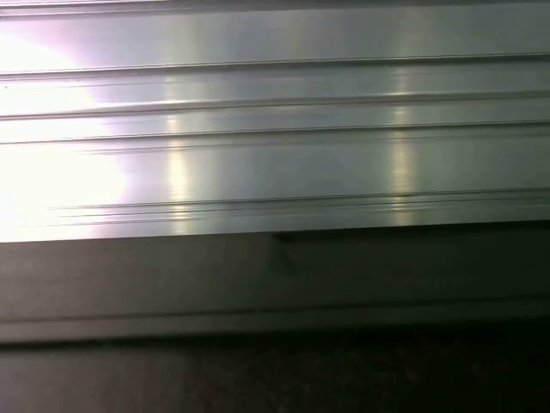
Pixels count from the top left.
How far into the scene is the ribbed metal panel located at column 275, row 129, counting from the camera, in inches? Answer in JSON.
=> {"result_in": 8.4}
